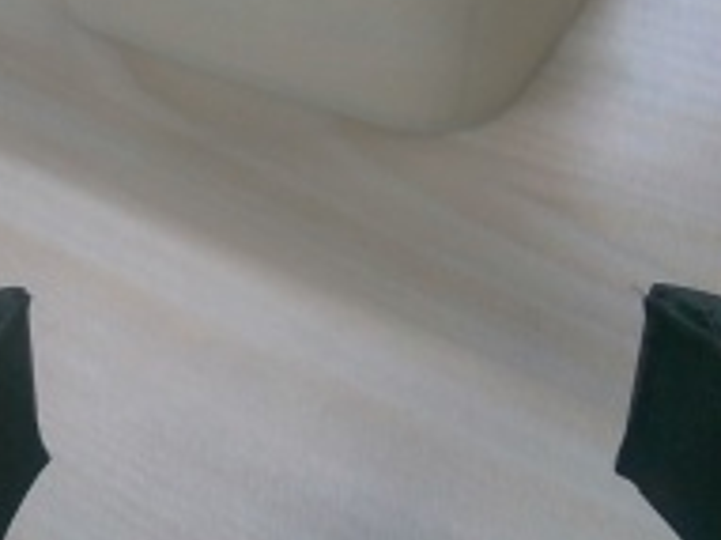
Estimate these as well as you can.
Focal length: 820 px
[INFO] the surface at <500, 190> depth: 19.1 centimeters
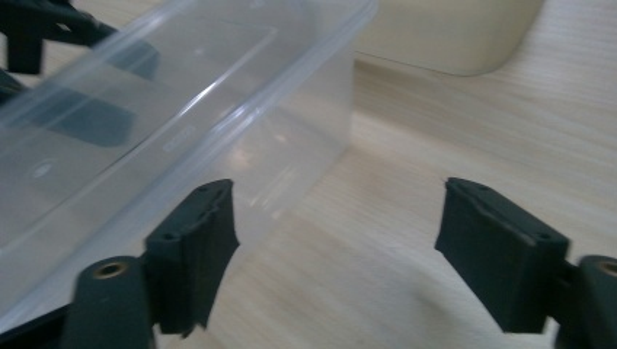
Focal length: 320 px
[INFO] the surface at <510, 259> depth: 7.2 centimeters
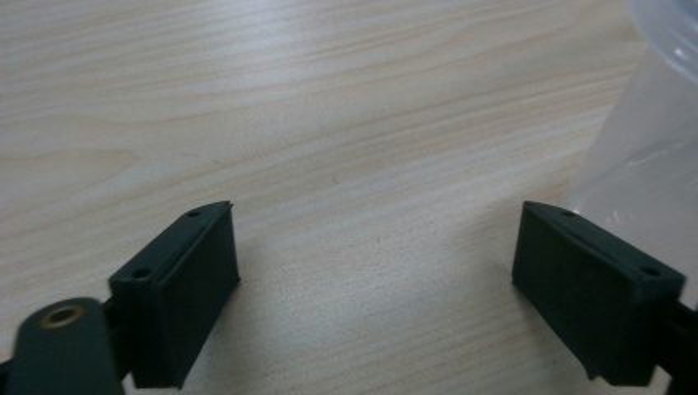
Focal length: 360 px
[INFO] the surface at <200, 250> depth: 7.5 centimeters
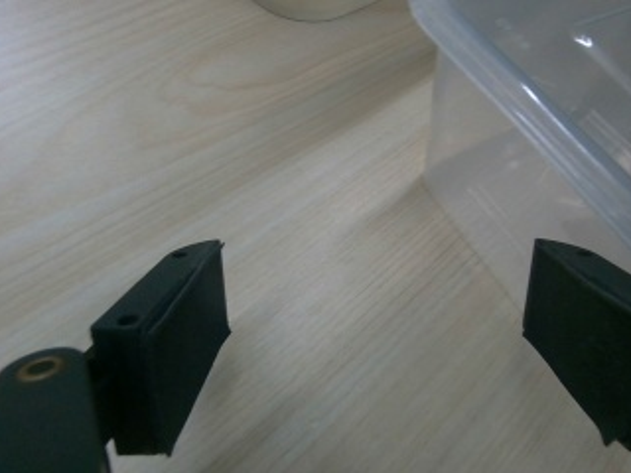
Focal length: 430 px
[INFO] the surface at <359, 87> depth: 16.7 centimeters
